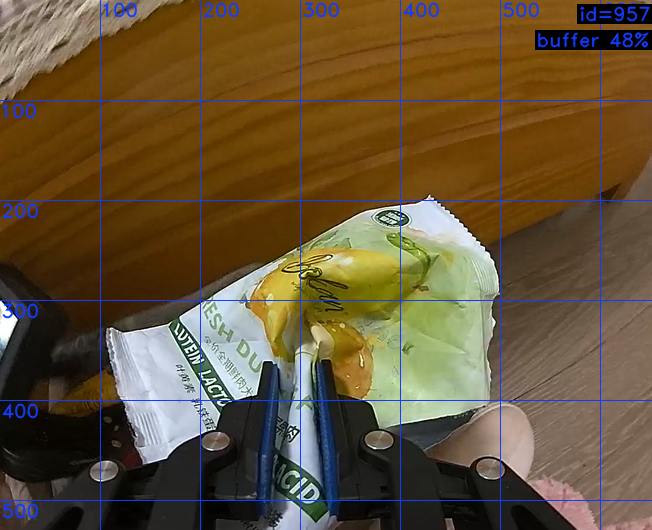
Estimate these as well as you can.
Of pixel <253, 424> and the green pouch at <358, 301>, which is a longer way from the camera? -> The green pouch at <358, 301>.
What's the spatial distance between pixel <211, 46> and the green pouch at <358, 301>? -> Approx. 125 mm.
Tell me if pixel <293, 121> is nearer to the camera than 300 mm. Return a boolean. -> True
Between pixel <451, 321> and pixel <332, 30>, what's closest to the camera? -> Pixel <451, 321>.
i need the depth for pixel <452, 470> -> Approx. 69 mm.
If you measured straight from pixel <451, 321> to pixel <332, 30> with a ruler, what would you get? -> Approx. 139 mm.
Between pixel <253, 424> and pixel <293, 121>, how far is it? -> Approx. 156 mm.
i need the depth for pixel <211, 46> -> Approx. 133 mm.
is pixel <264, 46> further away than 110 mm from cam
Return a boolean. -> True
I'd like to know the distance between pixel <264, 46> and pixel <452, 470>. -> Approx. 174 mm.
